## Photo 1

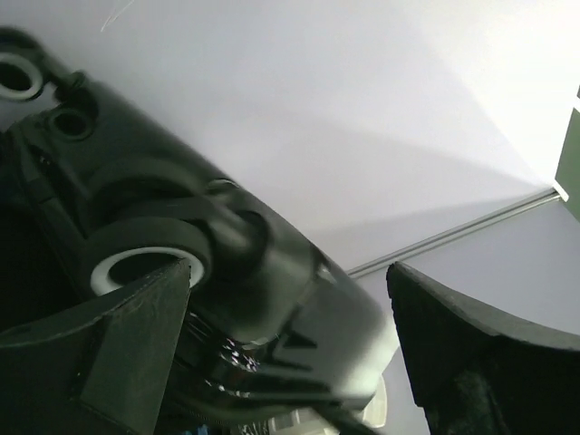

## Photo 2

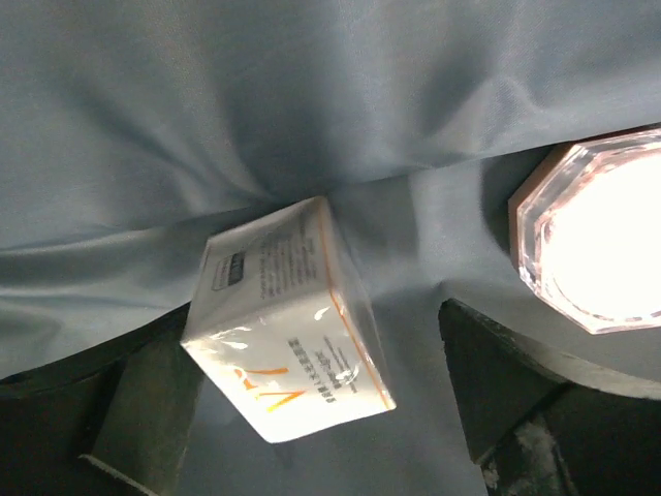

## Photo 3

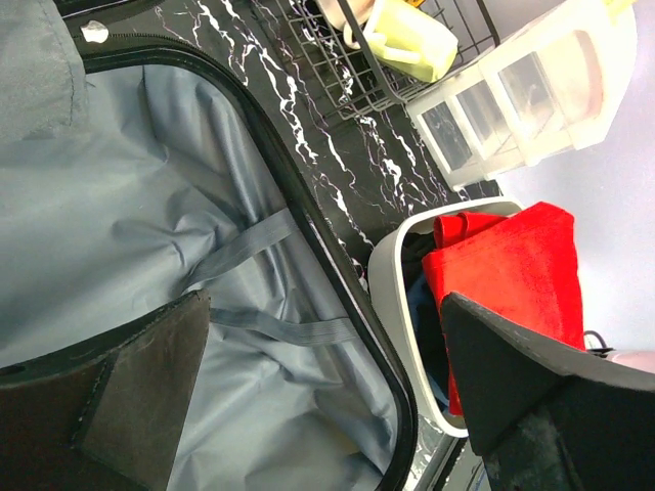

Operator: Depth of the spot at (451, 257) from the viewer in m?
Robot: 0.423
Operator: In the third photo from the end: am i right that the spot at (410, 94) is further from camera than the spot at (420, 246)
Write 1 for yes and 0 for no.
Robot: 0
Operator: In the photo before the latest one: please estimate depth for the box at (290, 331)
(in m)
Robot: 0.102
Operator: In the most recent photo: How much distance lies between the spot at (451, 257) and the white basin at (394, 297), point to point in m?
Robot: 0.079
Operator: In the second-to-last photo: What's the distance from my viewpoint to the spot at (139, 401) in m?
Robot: 0.089
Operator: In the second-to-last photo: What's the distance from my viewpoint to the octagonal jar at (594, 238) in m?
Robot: 0.125
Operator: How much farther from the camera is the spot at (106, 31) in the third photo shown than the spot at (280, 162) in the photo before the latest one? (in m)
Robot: 0.144
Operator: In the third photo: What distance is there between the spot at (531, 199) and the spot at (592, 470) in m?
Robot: 0.878
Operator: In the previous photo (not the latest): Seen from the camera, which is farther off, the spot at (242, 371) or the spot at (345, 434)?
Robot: spot at (345, 434)
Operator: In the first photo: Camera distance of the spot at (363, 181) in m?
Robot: 0.793
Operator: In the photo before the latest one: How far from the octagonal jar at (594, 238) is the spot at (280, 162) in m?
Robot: 0.100
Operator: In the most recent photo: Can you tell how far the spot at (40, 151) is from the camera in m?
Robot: 0.286
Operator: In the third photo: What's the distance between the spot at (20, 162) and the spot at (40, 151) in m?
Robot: 0.014
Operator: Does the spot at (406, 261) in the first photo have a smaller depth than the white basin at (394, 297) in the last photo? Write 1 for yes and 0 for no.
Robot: 0
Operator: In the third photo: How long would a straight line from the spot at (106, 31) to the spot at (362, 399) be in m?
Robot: 0.362
